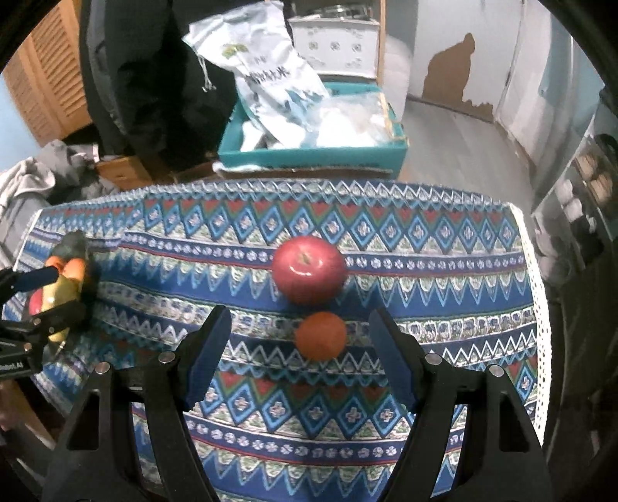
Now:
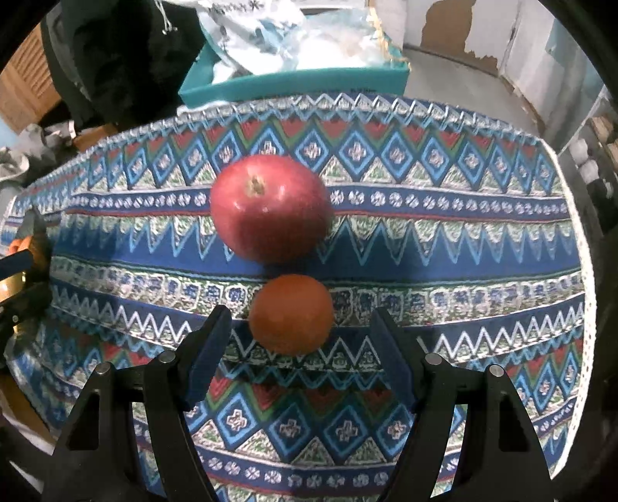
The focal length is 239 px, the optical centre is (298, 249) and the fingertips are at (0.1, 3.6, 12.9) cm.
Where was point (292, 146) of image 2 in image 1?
[319, 223]
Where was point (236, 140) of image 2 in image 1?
[279, 214]
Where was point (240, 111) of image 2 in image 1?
[280, 189]
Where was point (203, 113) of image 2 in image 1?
[250, 184]
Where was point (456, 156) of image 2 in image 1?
[433, 229]
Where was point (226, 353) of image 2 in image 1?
[272, 363]
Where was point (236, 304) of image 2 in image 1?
[281, 330]
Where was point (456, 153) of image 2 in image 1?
[434, 227]
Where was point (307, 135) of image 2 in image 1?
[329, 215]
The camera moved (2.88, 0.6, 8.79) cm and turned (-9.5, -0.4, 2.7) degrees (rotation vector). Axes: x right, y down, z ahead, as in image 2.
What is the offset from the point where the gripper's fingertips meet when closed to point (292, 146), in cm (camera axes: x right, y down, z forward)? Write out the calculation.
Same point in image 1: (319, 223)
Lens distortion: too large to triangulate
Estimated depth ≈ 18.1 cm
Right of the camera ≈ -0.5 cm
Down from the camera ≈ -8.4 cm
Offset = (right, down, depth) - fingertips = (-0.5, -8.4, 18.1) - (0.1, 3.6, 12.9) = (-0.6, -12.0, 5.2) cm
Between the fingers? no
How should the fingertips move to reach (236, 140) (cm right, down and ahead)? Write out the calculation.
Same point in image 1: (279, 214)
Lens distortion: too large to triangulate
Estimated depth ≈ 18.5 cm
Right of the camera ≈ -5.3 cm
Down from the camera ≈ -9.4 cm
Offset = (right, down, depth) - fingertips = (-5.3, -9.4, 18.5) - (0.1, 3.6, 12.9) = (-5.4, -13.0, 5.6) cm
Between the fingers? no
